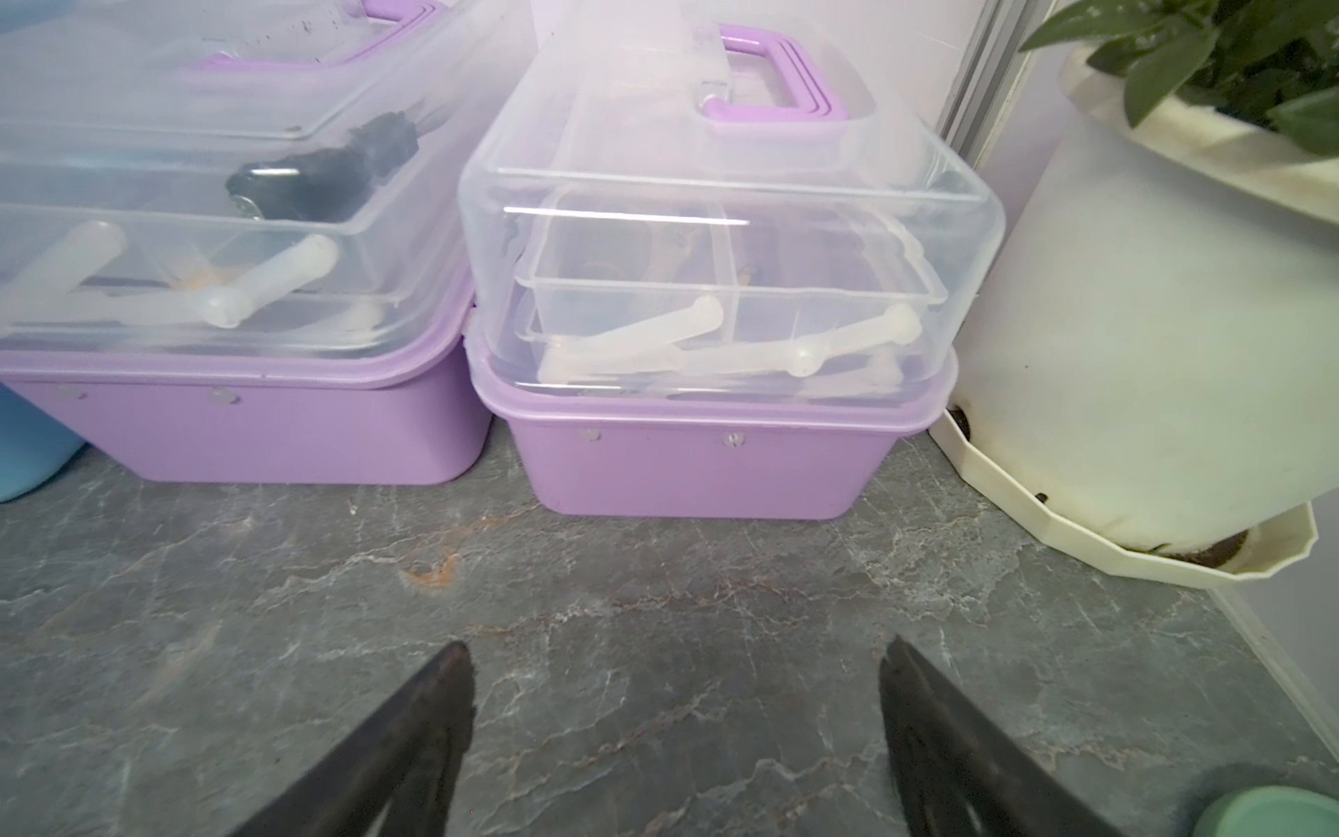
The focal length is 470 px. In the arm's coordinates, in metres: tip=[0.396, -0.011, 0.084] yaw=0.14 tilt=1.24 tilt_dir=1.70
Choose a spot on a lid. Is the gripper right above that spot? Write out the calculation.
Lid: pixel (727, 228)
Going straight down, the gripper lands at: (664, 756)
Gap right in the picture ≈ 0.013 m
Gap up in the picture ≈ 0.093 m
Picture right, in the arm's axes = (cos(yaw), sin(yaw)) = (cos(0.14), sin(0.14)) = (0.990, 0.140)
Picture up, in the arm's axes = (-sin(yaw), cos(yaw)) = (-0.140, 0.990)
Move = gap right × picture right + gap up × picture up = 0.013 × (0.990, 0.140) + 0.093 × (-0.140, 0.990) = (0.000, 0.094) m
New position = tip + move = (0.396, -0.011) + (0.000, 0.094) = (0.396, 0.083) m
Length of the move = √(0.000² + 0.094²) = 0.094 m
Lined up (within 0.02 m)? 0.094 ≥ 0.02, so no
